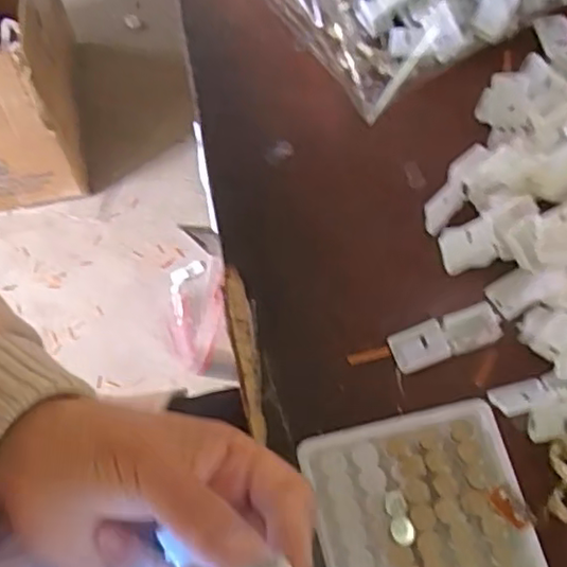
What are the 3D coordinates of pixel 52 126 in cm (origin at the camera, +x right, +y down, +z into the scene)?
(-35.8, -23.7, 110.4)

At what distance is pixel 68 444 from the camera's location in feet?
0.81

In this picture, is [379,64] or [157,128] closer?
[379,64]

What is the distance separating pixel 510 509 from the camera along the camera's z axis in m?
0.30

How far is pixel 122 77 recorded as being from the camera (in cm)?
141.1

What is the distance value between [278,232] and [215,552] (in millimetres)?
224

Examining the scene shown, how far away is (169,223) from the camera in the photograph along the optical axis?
126.6 cm

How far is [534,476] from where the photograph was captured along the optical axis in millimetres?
322

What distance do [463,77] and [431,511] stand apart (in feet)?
0.83

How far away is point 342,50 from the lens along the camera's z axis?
0.43 metres

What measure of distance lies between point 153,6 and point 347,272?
1159mm

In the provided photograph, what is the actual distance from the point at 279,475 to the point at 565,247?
19.0 cm

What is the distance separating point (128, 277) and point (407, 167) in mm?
875

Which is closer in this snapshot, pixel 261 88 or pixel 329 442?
pixel 329 442

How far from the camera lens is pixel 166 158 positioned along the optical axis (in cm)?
132.8

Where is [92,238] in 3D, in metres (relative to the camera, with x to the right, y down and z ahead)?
(-0.340, -0.074, 1.243)

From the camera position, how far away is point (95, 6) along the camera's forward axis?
1509 millimetres

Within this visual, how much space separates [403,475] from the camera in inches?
12.17

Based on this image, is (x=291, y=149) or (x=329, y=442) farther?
(x=291, y=149)

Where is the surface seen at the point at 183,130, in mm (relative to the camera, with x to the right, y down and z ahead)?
(-190, -284, 1363)

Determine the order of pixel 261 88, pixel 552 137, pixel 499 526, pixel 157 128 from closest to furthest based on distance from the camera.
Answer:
pixel 499 526 → pixel 552 137 → pixel 261 88 → pixel 157 128

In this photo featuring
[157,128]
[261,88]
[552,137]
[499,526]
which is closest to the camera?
[499,526]

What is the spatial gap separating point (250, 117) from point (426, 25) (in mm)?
116
